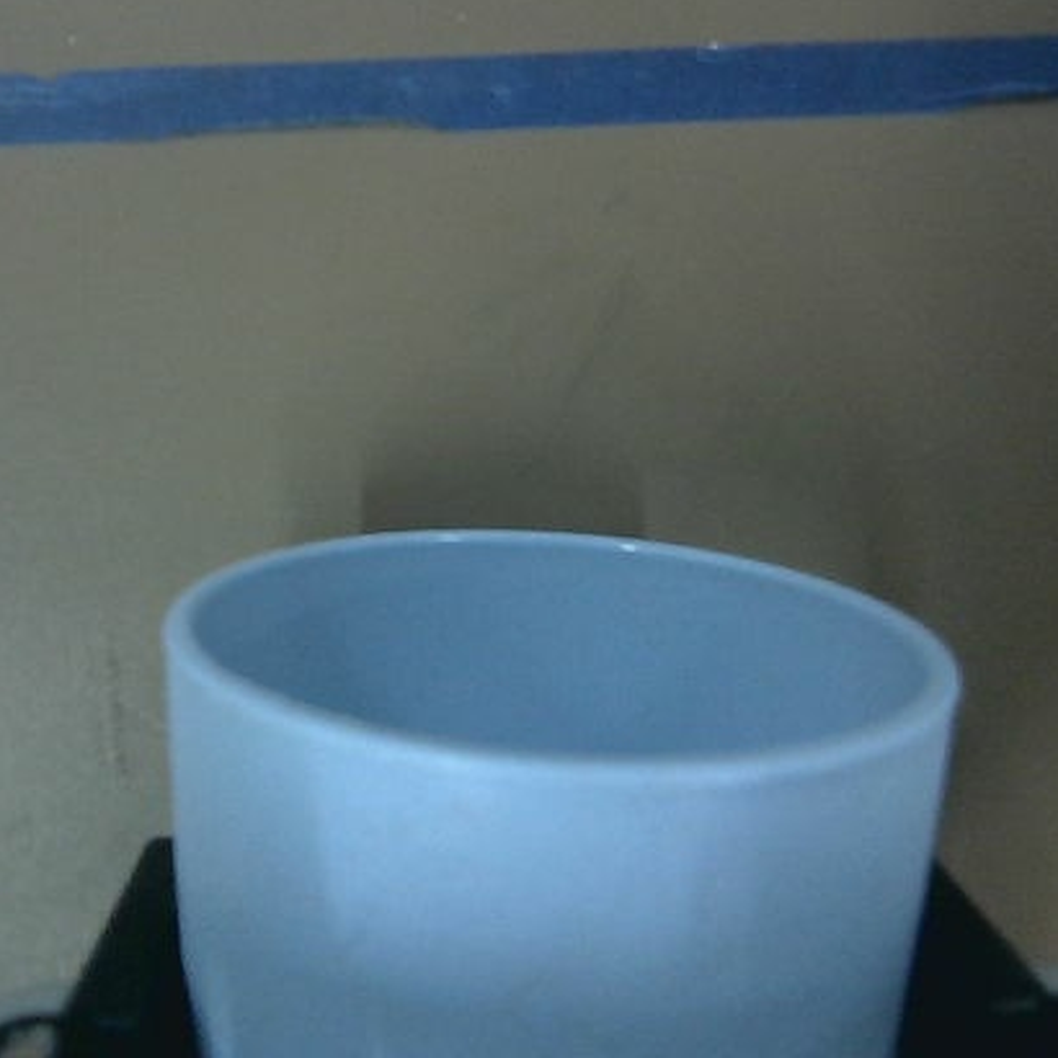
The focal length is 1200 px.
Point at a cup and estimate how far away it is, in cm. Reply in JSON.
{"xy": [527, 793], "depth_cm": 10.1}
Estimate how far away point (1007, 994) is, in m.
0.112
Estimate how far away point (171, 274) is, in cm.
16.4
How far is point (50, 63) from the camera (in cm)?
16.2
